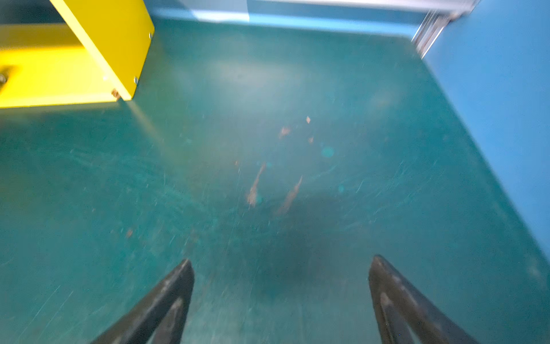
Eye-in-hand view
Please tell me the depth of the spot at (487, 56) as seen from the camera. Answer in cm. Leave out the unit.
34
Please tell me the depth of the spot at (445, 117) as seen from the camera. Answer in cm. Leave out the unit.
34
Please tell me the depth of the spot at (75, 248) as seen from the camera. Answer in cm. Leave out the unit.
20
